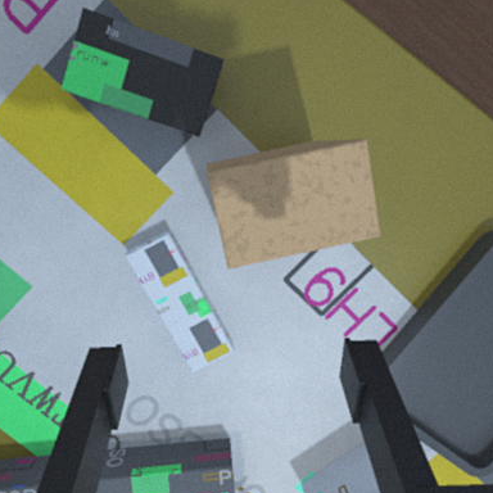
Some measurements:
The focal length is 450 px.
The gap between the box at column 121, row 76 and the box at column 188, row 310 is 5.6 centimetres.
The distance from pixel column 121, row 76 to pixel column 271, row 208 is 10.6 centimetres.
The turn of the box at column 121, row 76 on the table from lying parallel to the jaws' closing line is 20°.
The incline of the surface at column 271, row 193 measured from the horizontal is 0°.
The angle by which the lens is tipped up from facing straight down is 14°.
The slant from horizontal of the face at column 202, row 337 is 0°.
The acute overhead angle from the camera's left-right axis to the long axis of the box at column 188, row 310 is 63°.
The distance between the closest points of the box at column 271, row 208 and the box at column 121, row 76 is 1.5 centimetres.
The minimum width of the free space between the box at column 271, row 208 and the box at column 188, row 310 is 2.6 centimetres.
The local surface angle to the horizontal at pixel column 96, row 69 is 0°.
